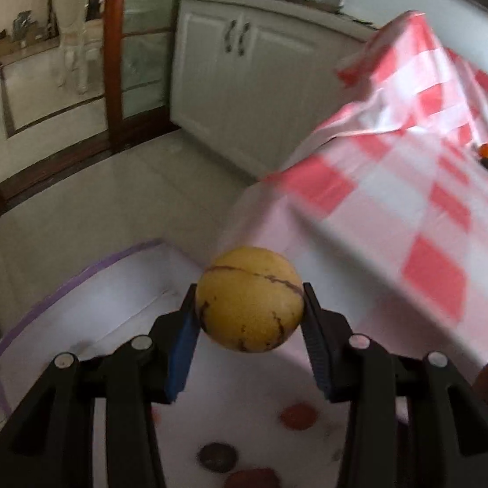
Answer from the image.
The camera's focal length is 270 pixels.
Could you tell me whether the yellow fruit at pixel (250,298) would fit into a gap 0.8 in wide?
no
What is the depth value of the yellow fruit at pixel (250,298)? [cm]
approximately 9.2 cm
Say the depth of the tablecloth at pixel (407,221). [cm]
approximately 17.8 cm
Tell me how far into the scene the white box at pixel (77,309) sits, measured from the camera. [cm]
approximately 22.0 cm
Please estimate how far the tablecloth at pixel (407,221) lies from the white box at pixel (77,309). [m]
approximately 0.307 m
